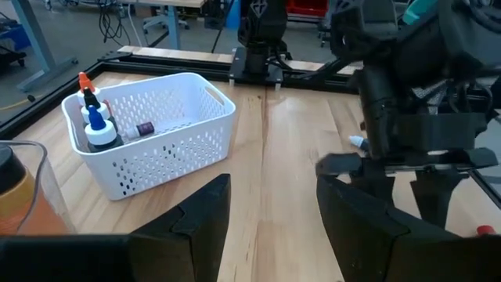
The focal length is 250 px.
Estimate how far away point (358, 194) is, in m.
0.083
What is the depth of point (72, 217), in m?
0.291
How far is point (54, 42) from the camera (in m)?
2.851
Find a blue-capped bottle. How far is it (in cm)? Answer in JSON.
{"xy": [105, 139], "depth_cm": 26.4}
